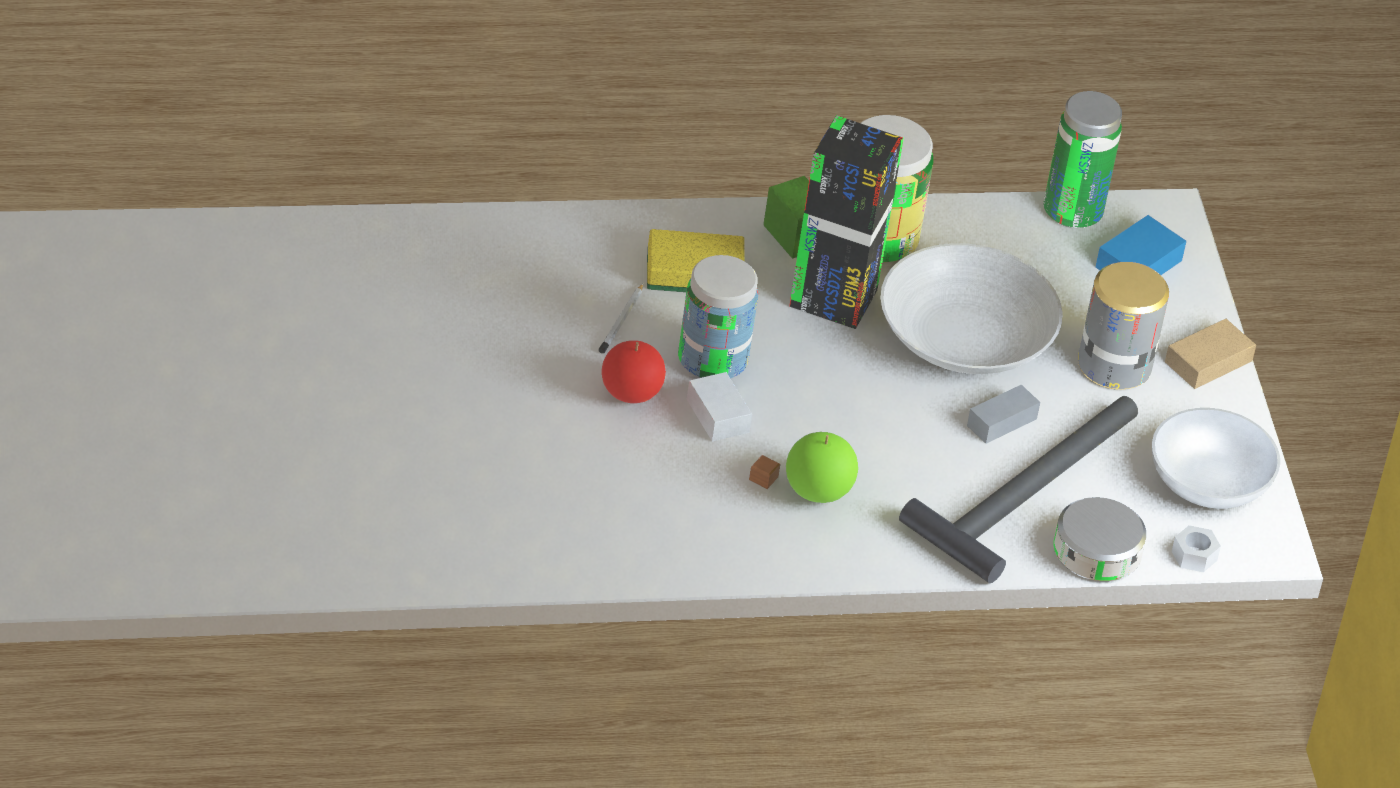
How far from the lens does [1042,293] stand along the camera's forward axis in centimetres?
498.5

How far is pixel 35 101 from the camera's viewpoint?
643.6 cm

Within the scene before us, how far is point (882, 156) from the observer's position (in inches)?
190.80

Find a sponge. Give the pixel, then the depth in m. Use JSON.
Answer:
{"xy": [683, 255], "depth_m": 4.977}

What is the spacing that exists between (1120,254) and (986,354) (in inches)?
7.70

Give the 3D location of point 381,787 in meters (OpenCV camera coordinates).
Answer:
(-0.358, 0.442, 5.655)

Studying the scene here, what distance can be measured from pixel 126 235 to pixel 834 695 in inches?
48.85

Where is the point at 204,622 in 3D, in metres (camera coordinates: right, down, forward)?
(-0.454, 0.209, 4.604)

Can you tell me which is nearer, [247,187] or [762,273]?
[762,273]

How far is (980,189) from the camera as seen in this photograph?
6.503 metres

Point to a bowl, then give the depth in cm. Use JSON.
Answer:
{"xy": [1215, 457], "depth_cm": 488.1}

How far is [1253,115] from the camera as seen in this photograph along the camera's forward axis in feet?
21.879

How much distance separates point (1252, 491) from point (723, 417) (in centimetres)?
51.5

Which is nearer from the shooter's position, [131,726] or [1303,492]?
[131,726]

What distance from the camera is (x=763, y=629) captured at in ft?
19.338

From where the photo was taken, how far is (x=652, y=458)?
15.766 ft

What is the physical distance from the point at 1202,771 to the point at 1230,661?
185 millimetres

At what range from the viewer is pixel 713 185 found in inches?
254.11

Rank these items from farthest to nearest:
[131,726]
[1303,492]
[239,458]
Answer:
[1303,492] → [131,726] → [239,458]
